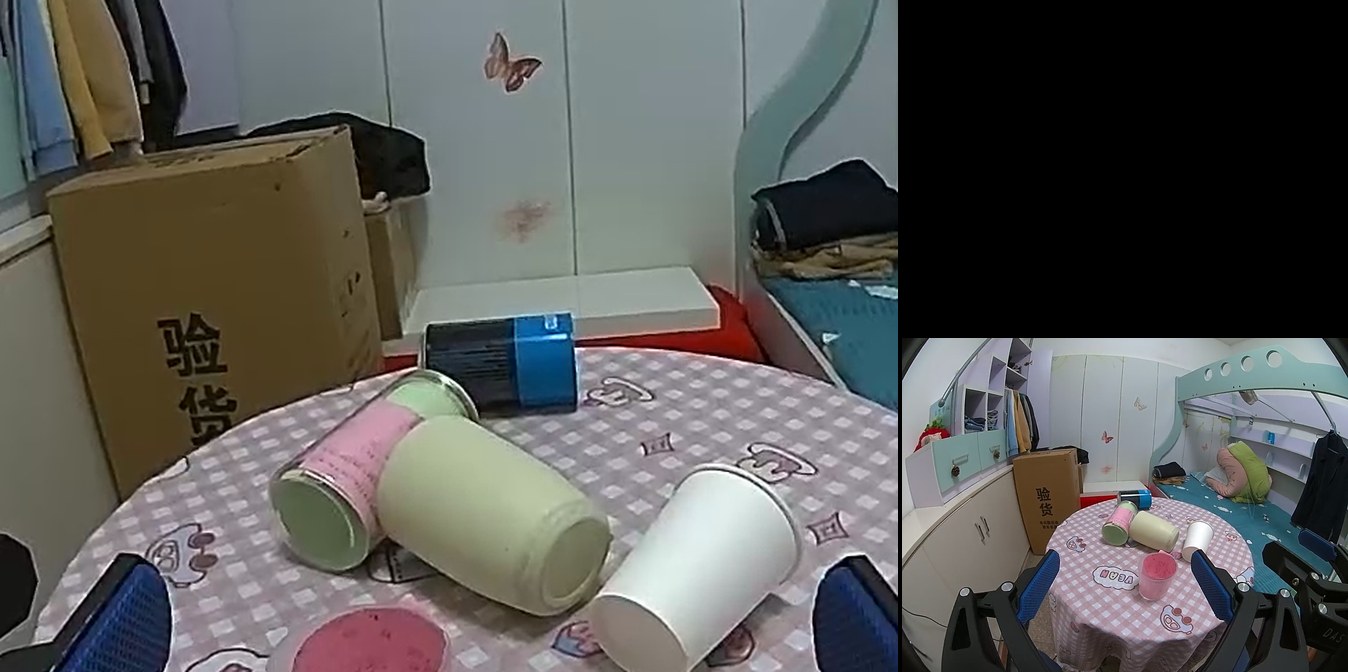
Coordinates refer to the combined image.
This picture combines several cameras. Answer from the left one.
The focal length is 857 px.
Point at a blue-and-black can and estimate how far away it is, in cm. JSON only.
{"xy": [504, 363], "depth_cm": 60.0}
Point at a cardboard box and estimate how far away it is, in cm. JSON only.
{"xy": [218, 298], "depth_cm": 123.6}
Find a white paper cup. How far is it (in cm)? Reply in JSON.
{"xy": [702, 574], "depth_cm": 34.5}
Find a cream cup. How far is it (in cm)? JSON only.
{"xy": [494, 519], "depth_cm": 39.1}
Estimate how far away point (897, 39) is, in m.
1.709
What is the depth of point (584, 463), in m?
0.548
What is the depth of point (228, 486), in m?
0.562
